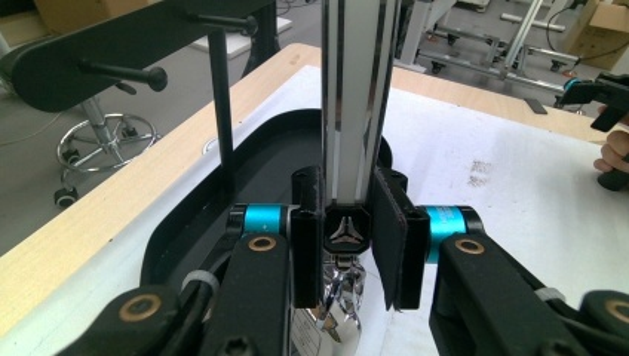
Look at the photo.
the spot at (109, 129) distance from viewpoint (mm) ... 1148
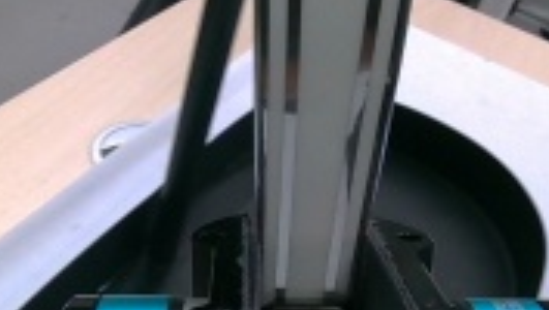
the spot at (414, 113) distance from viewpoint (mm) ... 361
